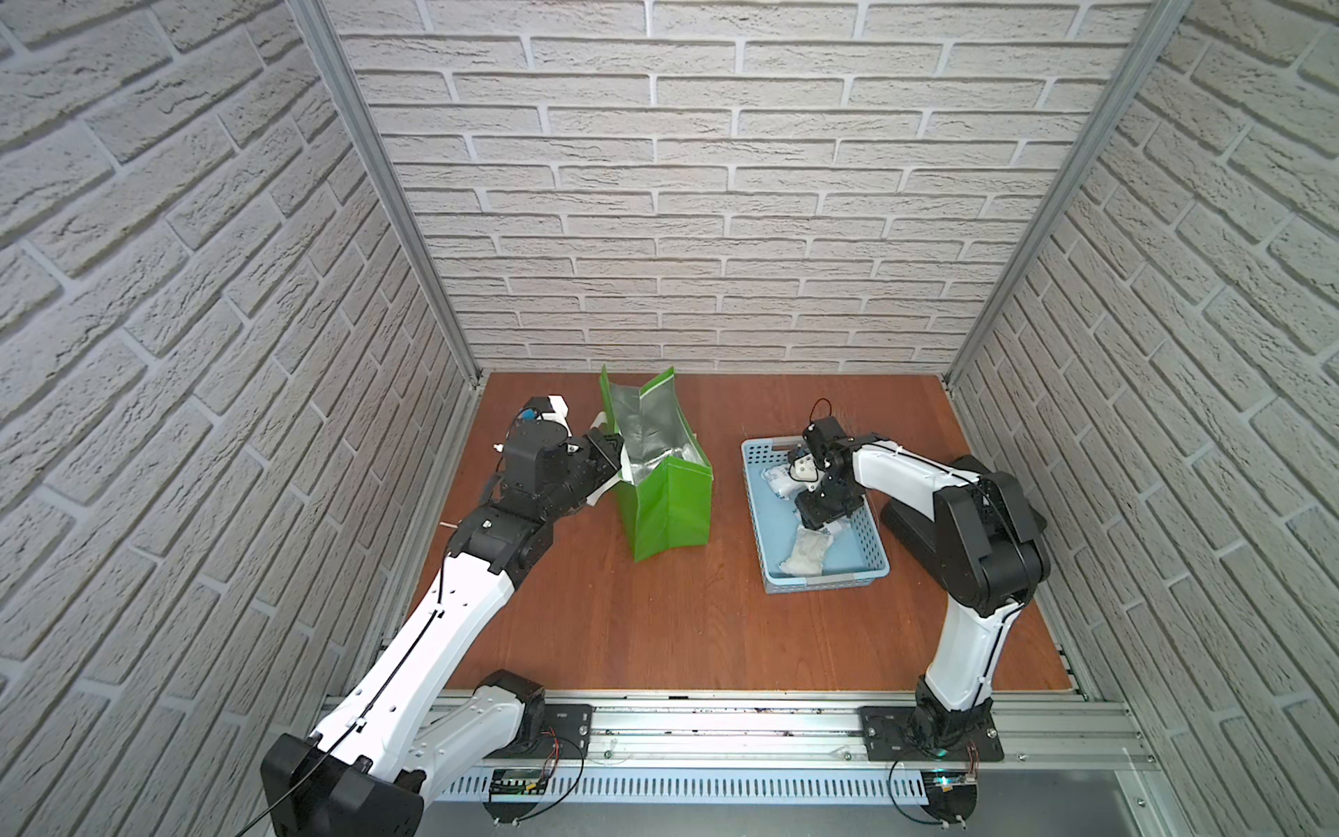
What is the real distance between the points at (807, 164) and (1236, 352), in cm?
64.6
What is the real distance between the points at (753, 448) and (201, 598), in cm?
82.2
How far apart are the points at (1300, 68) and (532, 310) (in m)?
1.18
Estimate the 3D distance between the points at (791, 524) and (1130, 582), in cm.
51.8
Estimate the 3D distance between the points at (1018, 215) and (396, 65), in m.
1.09
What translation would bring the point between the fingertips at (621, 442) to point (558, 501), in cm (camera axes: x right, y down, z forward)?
-5.3, 6.3, -15.6
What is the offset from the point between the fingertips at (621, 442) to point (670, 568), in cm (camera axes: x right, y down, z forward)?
6.6, 24.0, 18.6
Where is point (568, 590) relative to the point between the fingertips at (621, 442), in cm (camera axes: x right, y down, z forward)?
-11.4, 26.9, 15.2
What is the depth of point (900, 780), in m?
0.72
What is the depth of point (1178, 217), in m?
0.69
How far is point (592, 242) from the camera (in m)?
1.00
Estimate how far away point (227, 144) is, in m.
0.59
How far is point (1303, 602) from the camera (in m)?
0.55
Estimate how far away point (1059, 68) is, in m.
0.77
